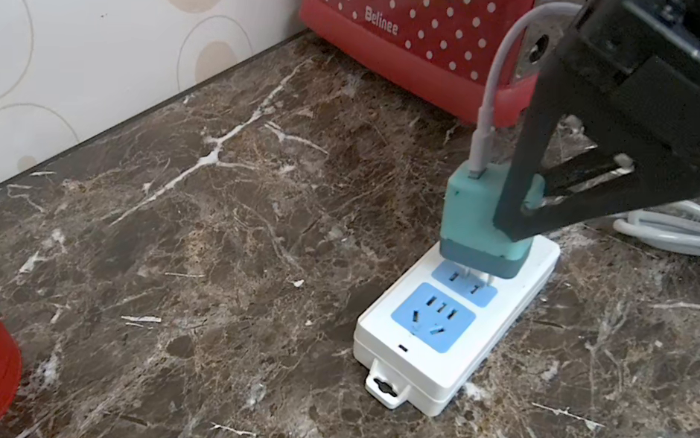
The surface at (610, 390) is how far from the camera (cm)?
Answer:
About 29.2 centimeters
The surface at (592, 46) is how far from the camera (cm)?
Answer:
About 17.0 centimeters
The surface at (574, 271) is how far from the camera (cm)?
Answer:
About 35.5 centimeters
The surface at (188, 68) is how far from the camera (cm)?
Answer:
About 53.2 centimeters
